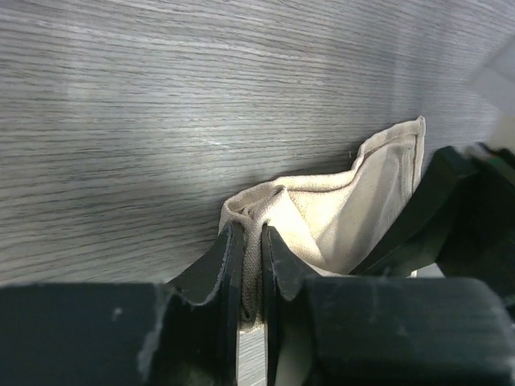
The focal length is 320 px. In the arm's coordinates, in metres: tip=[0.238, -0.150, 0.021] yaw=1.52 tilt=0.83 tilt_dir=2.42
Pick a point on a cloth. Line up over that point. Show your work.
Cloth: pixel (331, 217)
Going straight down, the gripper lands at: (251, 233)
Gap right in the image ≈ 0.065 m
Gap up in the image ≈ -0.008 m, after correcting for the viewing angle (in raw pixels, the point is above the landing spot)
Image right, in the arm's axes = (cos(yaw), sin(yaw)) = (cos(1.52), sin(1.52)) = (0.051, 0.999)
Image up, in the arm's axes = (-sin(yaw), cos(yaw)) = (-0.999, 0.051)
Move = gap right × image right + gap up × image up = 0.065 × (0.051, 0.999) + (-0.008) × (-0.999, 0.051) = (0.011, 0.065) m
New position = tip + move = (0.238, -0.150) + (0.011, 0.065) = (0.249, -0.085) m
Distance to move = √(0.011² + 0.065²) = 0.066 m
Lined up before moving (within 0.02 m)? 0.066 ≥ 0.02, so no
